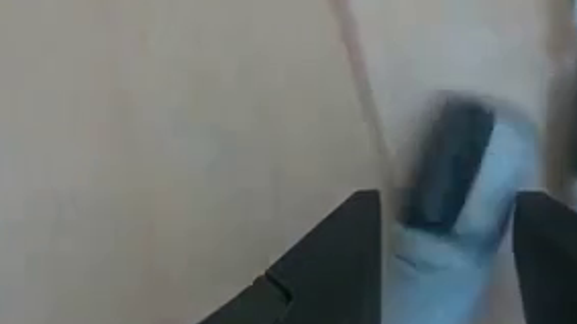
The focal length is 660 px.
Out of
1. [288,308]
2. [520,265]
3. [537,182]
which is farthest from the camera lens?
[537,182]

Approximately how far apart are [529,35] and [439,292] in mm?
54

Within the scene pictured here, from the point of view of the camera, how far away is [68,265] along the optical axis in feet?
0.41

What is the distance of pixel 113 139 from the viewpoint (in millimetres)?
127

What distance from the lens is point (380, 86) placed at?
0.409 ft

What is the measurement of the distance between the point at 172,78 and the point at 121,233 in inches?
1.16

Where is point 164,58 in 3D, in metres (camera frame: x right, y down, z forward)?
(-0.023, -0.020, 0.128)

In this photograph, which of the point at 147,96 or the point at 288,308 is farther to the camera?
the point at 147,96

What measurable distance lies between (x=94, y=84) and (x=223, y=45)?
0.02 m

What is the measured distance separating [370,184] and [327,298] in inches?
2.13

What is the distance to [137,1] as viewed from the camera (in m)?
0.13

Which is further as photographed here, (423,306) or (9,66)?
(9,66)

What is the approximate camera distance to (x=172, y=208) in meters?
0.12

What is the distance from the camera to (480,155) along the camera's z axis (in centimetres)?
10.5

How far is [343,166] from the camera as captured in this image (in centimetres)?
12.4

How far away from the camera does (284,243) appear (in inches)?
4.84

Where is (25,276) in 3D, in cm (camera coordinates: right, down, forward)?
(-4.5, 2.0, 12.6)

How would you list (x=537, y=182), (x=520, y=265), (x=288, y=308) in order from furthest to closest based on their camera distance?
(x=537, y=182), (x=520, y=265), (x=288, y=308)

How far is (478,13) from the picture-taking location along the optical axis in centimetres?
12.5

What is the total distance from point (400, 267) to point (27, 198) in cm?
6.8

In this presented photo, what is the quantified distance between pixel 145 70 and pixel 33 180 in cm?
2.8

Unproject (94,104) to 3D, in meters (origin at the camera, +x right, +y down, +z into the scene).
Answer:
(-0.035, -0.011, 0.128)
